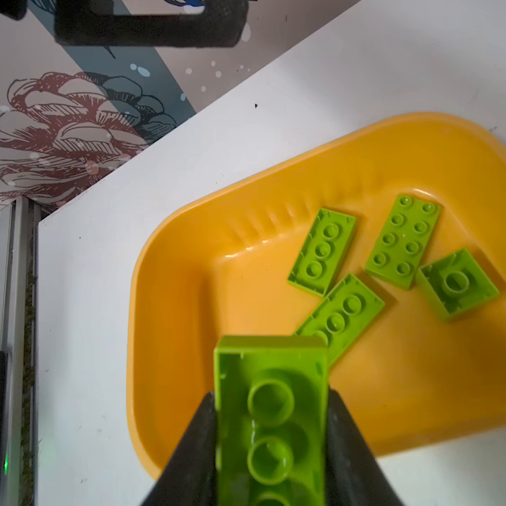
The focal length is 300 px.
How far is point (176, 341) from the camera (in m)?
0.22
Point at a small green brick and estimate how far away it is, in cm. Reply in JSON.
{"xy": [407, 230], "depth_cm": 21.6}
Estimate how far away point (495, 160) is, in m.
0.17
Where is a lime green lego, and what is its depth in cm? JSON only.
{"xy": [271, 373], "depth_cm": 7.9}
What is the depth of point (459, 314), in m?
0.19
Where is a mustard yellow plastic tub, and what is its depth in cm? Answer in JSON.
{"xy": [431, 380], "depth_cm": 17.9}
